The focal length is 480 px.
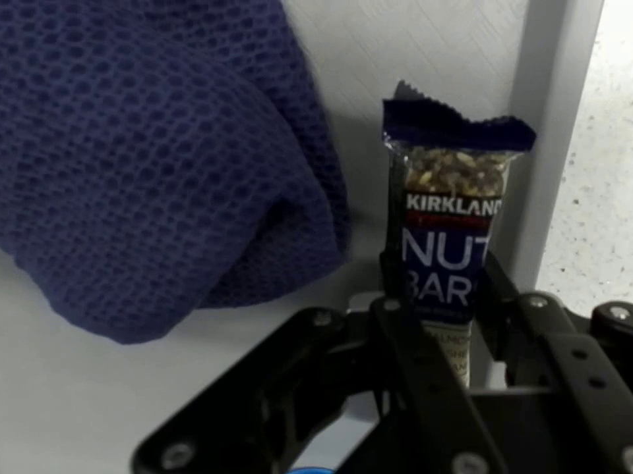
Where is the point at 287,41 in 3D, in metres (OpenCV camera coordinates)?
(-0.010, -0.066, 0.163)

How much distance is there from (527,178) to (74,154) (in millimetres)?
155

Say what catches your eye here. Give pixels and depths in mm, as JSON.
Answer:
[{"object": "nut bar", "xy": [448, 246], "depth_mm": 144}]

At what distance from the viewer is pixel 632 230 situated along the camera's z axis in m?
0.196

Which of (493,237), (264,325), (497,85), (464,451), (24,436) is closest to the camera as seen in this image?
(464,451)

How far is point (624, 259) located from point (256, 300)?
0.160 m

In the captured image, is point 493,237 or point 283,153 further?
point 493,237

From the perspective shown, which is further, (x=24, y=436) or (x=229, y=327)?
(x=24, y=436)

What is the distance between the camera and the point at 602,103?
0.178 meters

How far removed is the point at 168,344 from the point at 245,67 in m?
0.148

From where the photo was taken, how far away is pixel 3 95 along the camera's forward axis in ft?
0.471

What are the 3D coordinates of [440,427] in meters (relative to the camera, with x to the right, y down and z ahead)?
(0.020, 0.030, 0.075)

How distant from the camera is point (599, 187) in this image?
7.51 inches

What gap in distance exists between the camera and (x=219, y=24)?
157 mm

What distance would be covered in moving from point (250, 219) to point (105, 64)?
0.059m

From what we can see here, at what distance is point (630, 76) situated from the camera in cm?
17.3

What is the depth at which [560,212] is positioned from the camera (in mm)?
197

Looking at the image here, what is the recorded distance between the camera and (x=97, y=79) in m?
0.136
